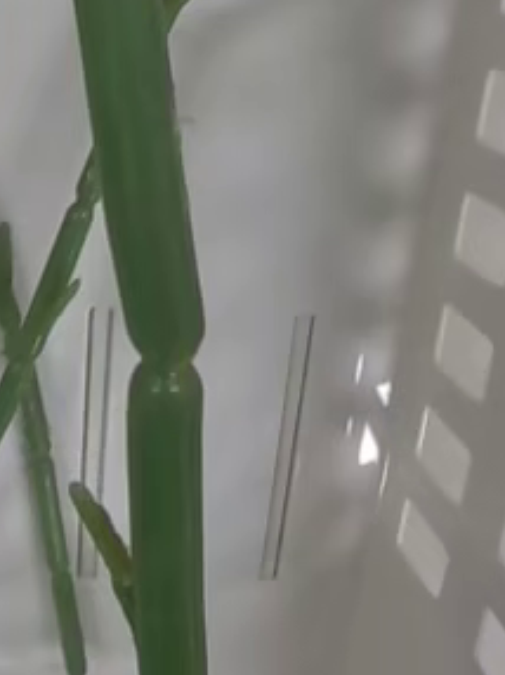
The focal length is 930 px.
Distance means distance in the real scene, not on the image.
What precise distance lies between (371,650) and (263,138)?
0.428ft

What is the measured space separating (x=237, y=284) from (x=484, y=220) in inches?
2.16

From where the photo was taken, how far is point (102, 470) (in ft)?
0.732

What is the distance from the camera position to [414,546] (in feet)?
0.746

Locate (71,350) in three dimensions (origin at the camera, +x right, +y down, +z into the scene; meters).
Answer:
(-0.041, 0.003, 0.209)

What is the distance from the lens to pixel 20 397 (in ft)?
0.685

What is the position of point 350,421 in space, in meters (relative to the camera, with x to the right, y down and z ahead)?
(0.023, 0.020, 0.231)

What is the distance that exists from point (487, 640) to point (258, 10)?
136 millimetres

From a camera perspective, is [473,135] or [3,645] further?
[3,645]

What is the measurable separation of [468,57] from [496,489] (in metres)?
0.089

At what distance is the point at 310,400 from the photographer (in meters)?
0.227

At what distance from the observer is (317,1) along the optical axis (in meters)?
0.189

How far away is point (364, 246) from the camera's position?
0.695 ft

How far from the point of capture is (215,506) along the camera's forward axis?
9.19 inches

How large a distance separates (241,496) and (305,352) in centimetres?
4.1

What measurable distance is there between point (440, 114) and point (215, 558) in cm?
12.2

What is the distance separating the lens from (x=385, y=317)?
22.1cm

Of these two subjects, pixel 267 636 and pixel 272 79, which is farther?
pixel 267 636

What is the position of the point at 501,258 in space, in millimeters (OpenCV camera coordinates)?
(50, -16, 191)

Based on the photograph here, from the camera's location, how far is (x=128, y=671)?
0.803 ft
